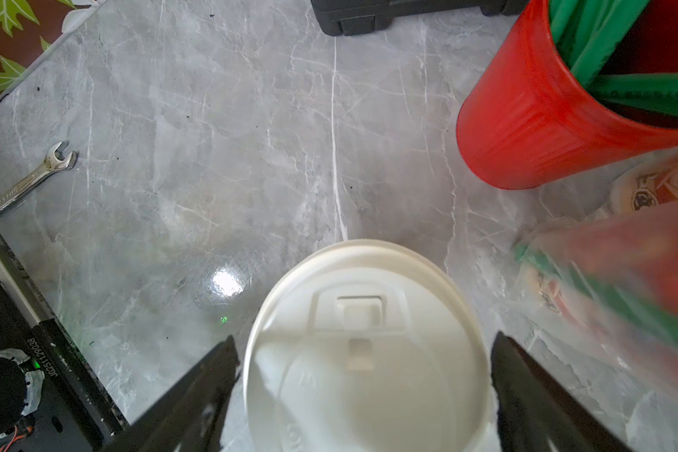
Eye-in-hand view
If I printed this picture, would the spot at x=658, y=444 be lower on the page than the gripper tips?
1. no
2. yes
2.
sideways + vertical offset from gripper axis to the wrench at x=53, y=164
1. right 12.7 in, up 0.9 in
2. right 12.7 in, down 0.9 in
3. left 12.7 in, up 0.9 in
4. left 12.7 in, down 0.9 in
4.
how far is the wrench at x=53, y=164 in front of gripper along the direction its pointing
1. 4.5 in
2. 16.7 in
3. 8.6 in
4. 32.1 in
3.
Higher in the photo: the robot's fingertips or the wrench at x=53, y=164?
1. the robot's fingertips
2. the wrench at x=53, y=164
2.
